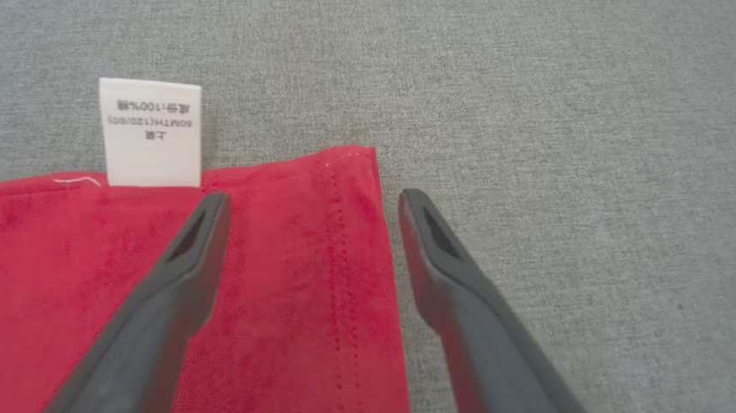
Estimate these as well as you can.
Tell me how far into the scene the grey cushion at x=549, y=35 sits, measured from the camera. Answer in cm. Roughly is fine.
17

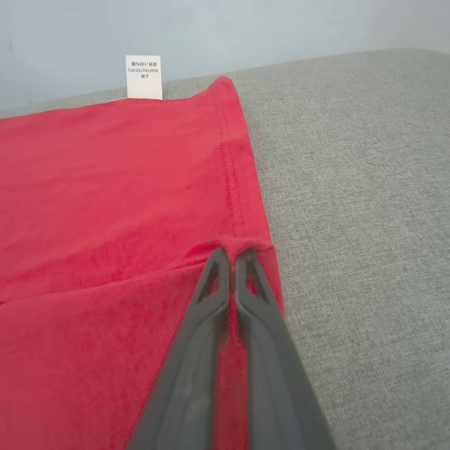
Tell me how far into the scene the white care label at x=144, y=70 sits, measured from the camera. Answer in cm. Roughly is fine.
22

